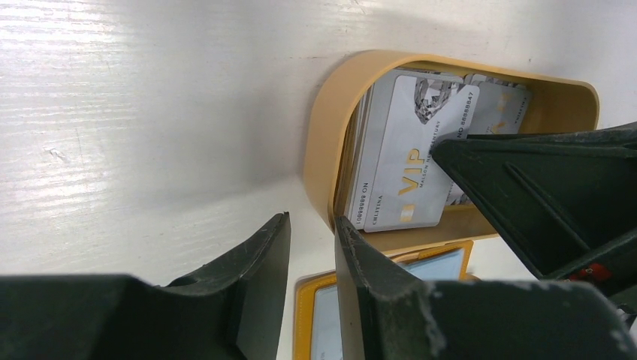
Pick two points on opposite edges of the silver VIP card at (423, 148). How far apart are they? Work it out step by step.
Actual size: about 8.8 cm
Opposite edges: (405, 228), (439, 78)
Size in pixels = sqrt((439 - 405)^2 + (228 - 78)^2) = 154 px
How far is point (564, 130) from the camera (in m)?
0.222
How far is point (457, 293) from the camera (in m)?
0.033
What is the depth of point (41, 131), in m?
0.129
